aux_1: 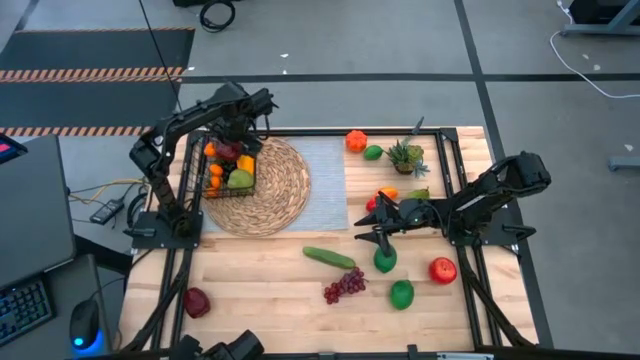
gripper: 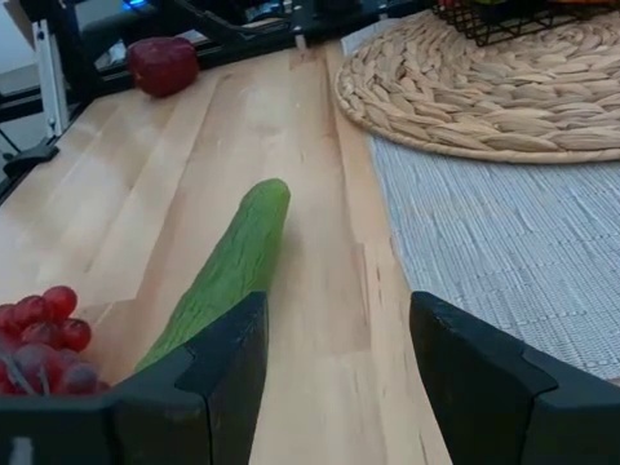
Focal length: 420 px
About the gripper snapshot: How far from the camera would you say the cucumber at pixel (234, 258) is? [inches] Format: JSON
{"result_in": 8.5}
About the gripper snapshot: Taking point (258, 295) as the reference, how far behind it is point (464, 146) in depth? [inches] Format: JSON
{"result_in": 6.9}
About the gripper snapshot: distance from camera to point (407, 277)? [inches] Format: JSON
{"result_in": 8.6}
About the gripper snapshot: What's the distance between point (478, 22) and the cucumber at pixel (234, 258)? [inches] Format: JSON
{"result_in": 14.6}
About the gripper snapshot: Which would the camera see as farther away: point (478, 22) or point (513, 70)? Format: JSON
{"result": "point (478, 22)"}
